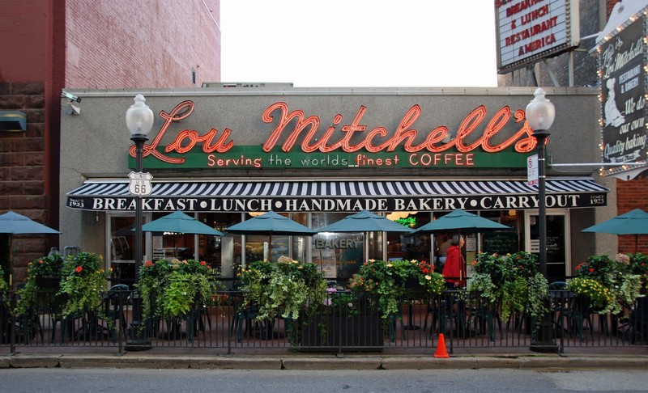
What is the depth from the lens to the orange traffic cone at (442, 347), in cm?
890.6
